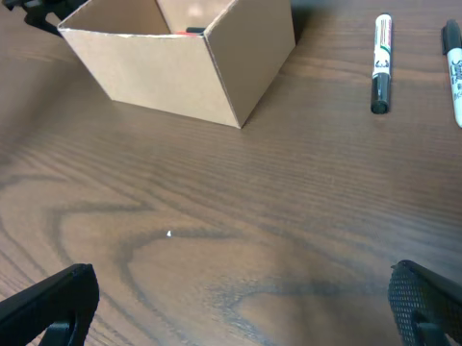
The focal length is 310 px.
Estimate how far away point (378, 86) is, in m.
0.266
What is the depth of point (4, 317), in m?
0.062
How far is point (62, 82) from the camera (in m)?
0.453
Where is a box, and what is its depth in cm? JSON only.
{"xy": [198, 76], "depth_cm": 26.0}
